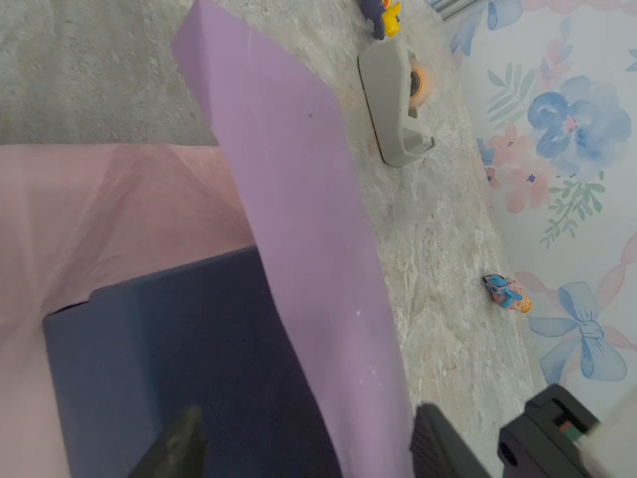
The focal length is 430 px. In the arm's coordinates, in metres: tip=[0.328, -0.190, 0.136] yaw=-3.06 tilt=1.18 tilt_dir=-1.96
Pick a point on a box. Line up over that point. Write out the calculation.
Box: pixel (176, 352)
Spot straight below the gripper: (117, 430)
Gap right in the image ≈ -0.002 m
Gap up in the image ≈ 0.020 m
Image right, in the arm's axes = (cos(yaw), sin(yaw)) = (cos(-3.06), sin(-3.06)) = (-0.997, -0.082)
Image up, in the arm's axes = (-sin(yaw), cos(yaw)) = (0.082, -0.997)
Move = gap right · image right + gap up · image up = -0.002 · (-0.997, -0.082) + 0.020 · (0.082, -0.997) = (0.004, -0.020) m
New position = tip + move = (0.328, -0.190) + (0.004, -0.020) = (0.332, -0.210) m
Length of the move = √(0.004² + (-0.020)²) = 0.02040 m
Lined up to begin with (within 0.02 m)? 0.02040 ≥ 0.02, so no
